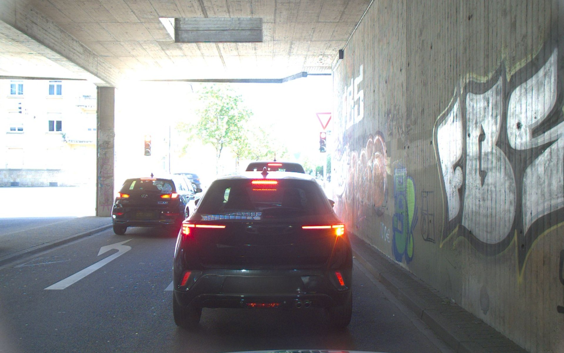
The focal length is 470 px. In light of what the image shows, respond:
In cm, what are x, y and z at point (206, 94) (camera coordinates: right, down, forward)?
(-909, -863, 5415)

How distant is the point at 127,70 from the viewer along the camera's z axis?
1560cm

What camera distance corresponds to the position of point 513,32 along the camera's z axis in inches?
170

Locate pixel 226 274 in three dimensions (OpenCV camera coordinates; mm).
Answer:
(-545, 873, 4299)

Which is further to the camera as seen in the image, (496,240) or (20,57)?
(20,57)

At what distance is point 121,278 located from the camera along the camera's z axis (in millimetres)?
6935

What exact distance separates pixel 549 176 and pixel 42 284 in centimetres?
620

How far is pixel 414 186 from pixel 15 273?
617 cm

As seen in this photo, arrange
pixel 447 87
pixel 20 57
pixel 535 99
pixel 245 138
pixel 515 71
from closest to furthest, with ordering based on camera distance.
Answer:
1. pixel 535 99
2. pixel 515 71
3. pixel 447 87
4. pixel 20 57
5. pixel 245 138

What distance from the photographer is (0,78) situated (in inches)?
332

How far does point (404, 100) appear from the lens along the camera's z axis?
25.2 feet

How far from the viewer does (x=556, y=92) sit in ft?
12.0

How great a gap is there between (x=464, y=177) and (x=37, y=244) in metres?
8.13

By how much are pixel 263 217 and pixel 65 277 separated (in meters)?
4.10

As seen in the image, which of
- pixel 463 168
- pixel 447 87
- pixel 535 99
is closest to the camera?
pixel 535 99

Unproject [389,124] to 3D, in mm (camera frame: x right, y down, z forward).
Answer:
(1864, -845, 8616)

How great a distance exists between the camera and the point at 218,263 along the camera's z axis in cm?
425

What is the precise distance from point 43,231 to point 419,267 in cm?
893

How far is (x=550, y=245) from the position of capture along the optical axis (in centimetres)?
373

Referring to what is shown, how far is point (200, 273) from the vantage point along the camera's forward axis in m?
4.34

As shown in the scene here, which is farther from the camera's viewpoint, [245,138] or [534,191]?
[245,138]

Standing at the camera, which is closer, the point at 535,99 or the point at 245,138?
the point at 535,99

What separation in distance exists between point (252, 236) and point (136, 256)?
16.7 feet
